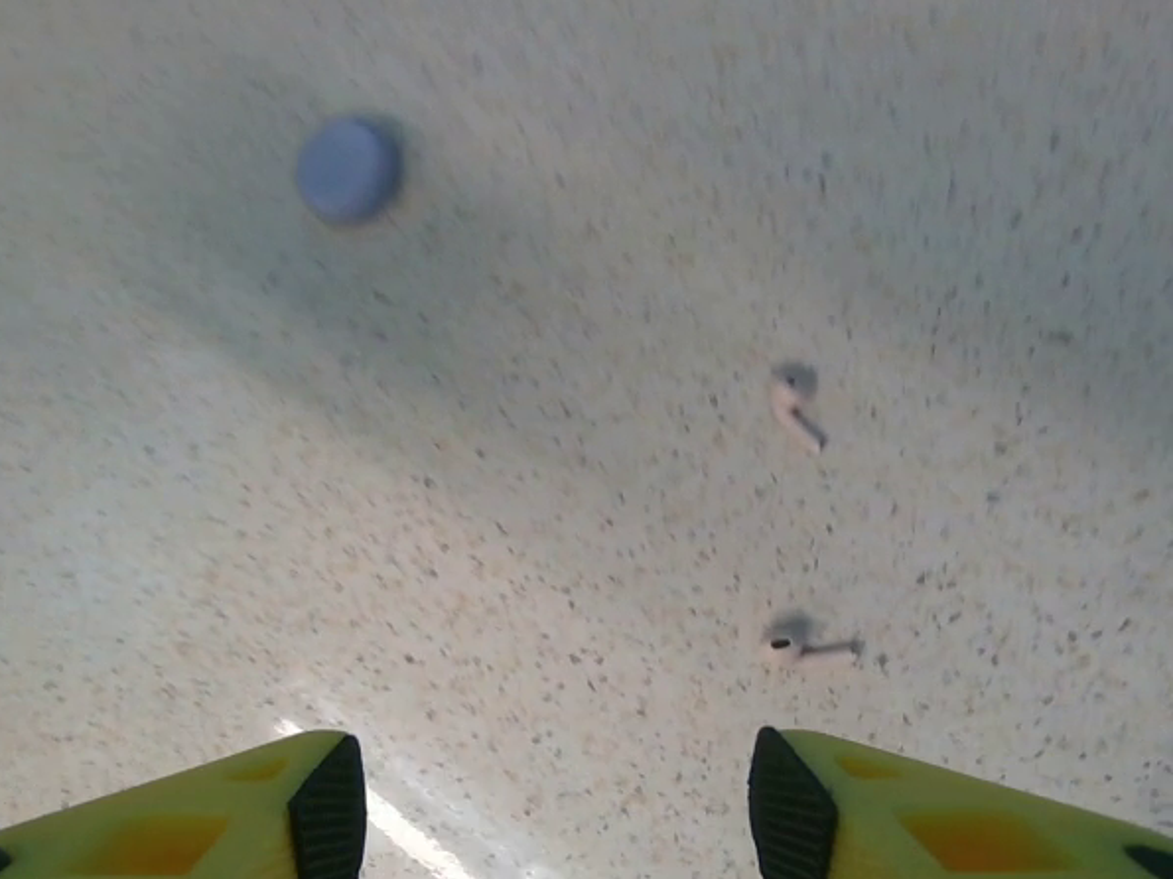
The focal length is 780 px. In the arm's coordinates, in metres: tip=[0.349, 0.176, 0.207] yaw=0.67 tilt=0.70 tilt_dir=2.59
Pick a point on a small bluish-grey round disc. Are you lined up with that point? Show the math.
Small bluish-grey round disc: pixel (349, 170)
Spot straight below the gripper: (710, 674)
Gap right in the image ≈ -0.148 m
Gap up in the image ≈ 0.222 m
Image right, in the arm's axes = (cos(yaw), sin(yaw)) = (cos(0.67), sin(0.67)) = (0.784, 0.621)
Image up, in the arm's axes = (-sin(yaw), cos(yaw)) = (-0.621, 0.784)
Move = gap right × image right + gap up × image up = -0.148 × (0.784, 0.621) + 0.222 × (-0.621, 0.784) = (-0.254, 0.082) m
Goal = tip + move = (0.349, 0.176) + (-0.254, 0.082) = (0.095, 0.258) m
Length of the move = √((-0.254)² + 0.082²) = 0.267 m
Lined up (within 0.02 m)? 0.267 ≥ 0.02, so no
